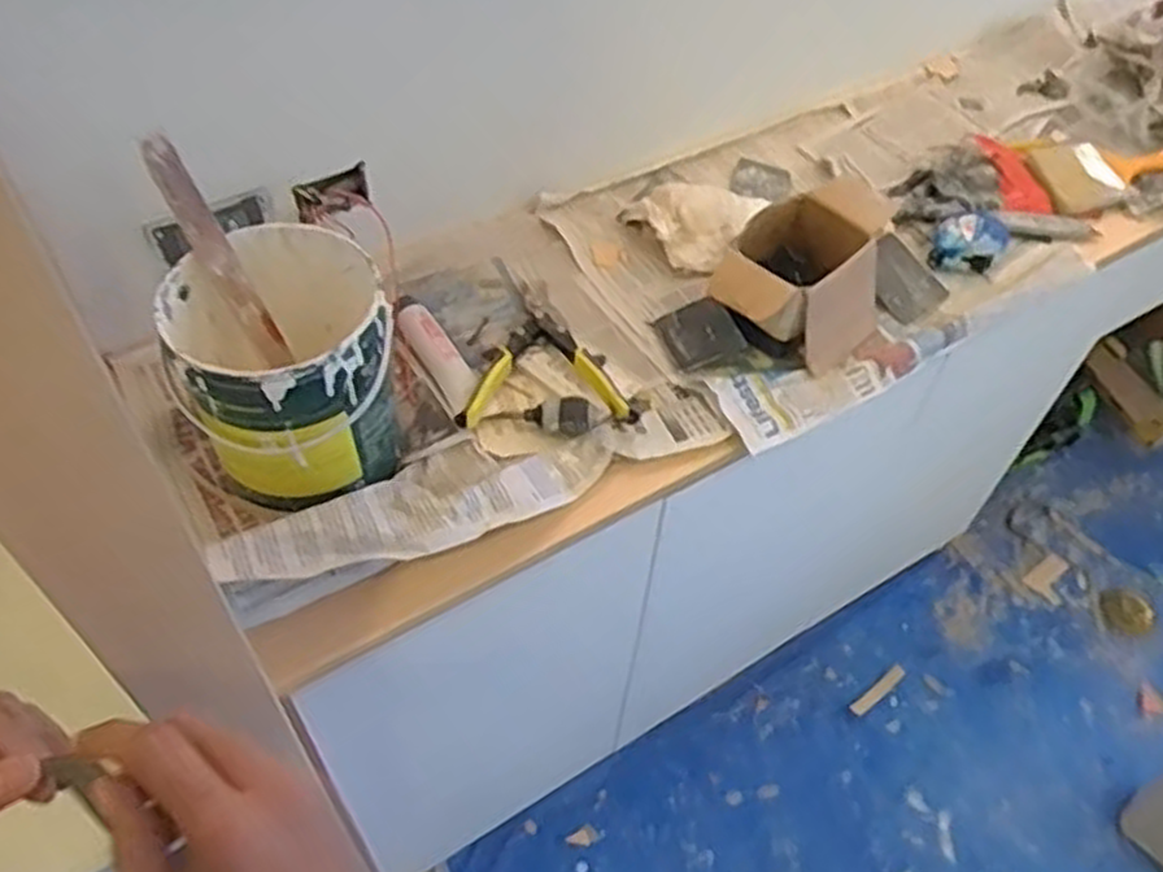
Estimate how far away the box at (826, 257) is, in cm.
98.8
